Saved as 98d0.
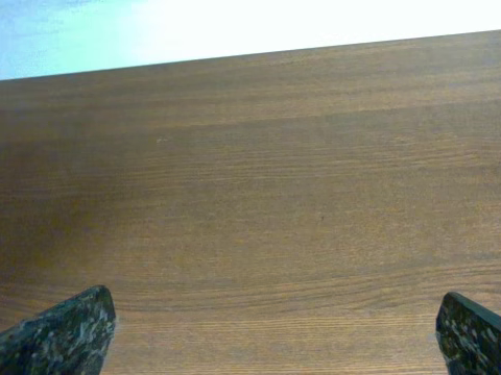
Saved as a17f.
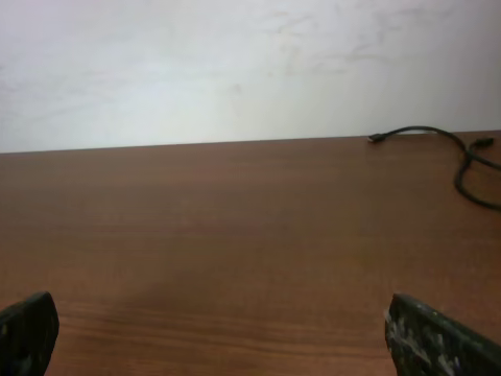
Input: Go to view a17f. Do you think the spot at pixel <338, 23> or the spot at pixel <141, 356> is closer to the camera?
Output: The spot at pixel <141, 356> is nearer.
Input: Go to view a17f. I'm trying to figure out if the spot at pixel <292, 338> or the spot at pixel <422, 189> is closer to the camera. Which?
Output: The spot at pixel <292, 338>, by the look of it.
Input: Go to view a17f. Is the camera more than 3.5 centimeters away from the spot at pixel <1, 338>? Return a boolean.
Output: true
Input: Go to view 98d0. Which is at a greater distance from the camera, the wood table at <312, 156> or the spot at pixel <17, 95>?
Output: The spot at pixel <17, 95> is the more distant one.
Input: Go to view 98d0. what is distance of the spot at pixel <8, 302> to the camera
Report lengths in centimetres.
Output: Close to 44.7 centimeters.
